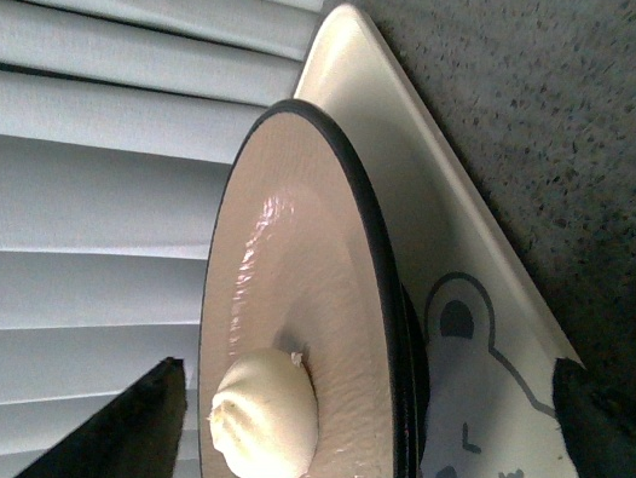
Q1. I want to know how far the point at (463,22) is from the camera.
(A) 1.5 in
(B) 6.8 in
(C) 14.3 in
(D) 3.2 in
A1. B

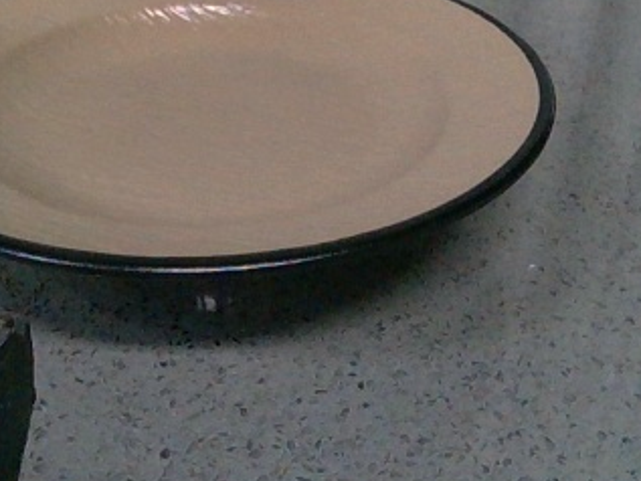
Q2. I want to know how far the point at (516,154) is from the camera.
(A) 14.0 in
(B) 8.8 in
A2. B

